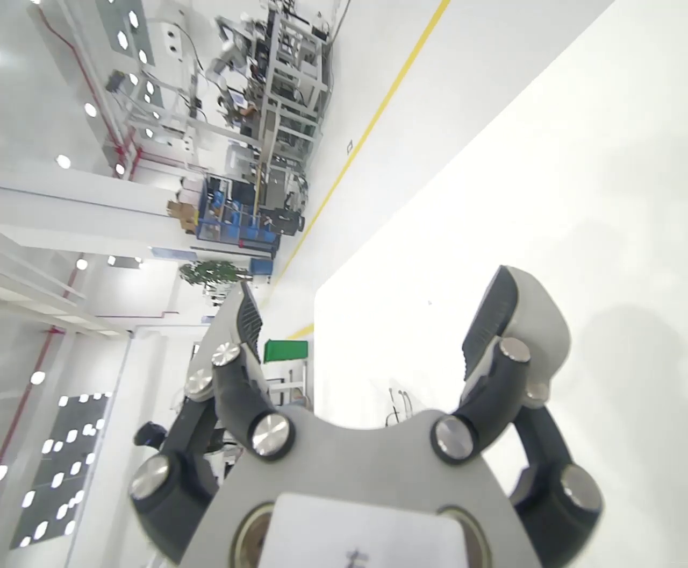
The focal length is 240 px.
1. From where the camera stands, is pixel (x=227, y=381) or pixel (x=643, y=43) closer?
Pixel (x=227, y=381).
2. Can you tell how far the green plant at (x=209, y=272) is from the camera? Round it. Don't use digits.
Seventeen feet.
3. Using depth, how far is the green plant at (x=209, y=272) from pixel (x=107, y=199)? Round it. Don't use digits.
Seven feet.
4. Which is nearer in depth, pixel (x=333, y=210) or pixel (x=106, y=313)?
Pixel (x=333, y=210).
